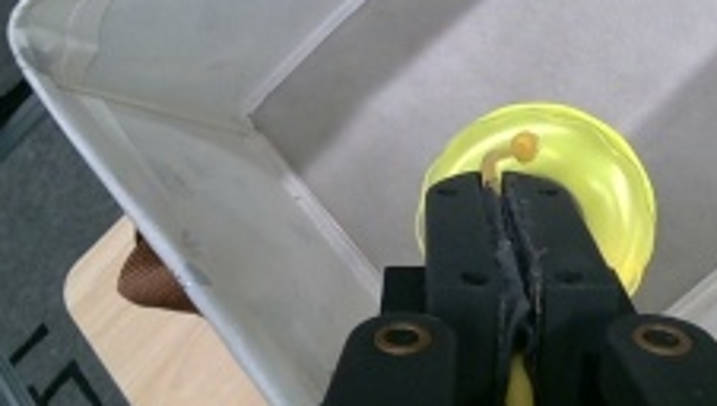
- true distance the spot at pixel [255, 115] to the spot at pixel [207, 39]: 84 mm
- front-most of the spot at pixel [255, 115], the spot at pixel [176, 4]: The spot at pixel [176, 4]
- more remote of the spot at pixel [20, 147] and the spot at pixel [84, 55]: The spot at pixel [20, 147]
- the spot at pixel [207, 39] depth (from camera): 377 mm
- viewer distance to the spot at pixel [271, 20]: 402 mm
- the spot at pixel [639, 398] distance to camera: 63 mm
